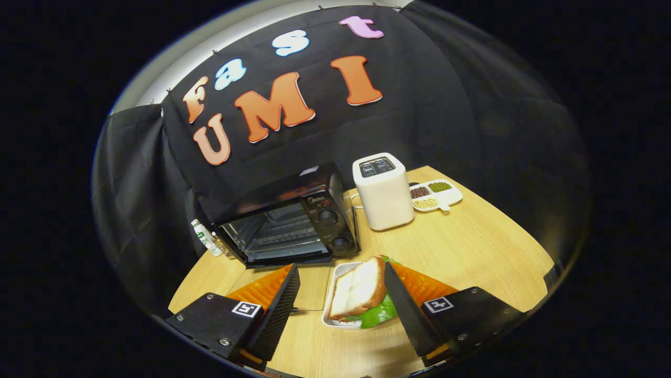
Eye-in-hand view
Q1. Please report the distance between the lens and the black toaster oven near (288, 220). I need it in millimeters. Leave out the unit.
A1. 505

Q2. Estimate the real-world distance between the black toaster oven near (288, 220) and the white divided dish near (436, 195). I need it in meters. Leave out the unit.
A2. 0.434

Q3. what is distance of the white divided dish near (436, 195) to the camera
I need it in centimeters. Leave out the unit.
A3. 40.4

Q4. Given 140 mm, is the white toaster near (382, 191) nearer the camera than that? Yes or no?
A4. no

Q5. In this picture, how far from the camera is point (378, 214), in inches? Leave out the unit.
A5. 14.3

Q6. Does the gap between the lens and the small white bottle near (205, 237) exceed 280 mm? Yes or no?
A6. yes

